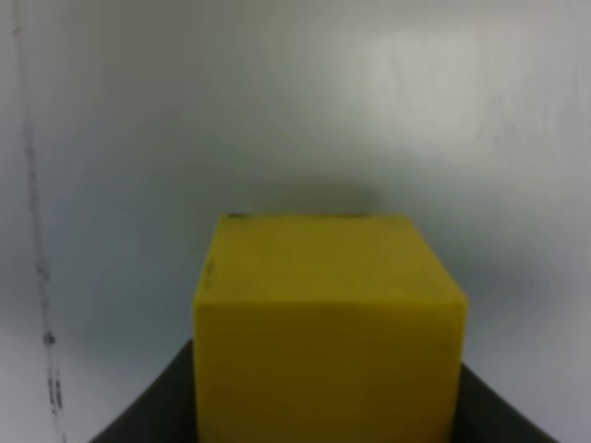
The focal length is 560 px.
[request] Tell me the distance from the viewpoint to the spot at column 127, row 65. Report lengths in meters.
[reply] approx. 0.138m
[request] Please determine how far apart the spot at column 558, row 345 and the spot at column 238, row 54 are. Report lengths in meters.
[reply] approx. 0.120m
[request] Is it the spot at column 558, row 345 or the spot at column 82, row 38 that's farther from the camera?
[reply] the spot at column 558, row 345
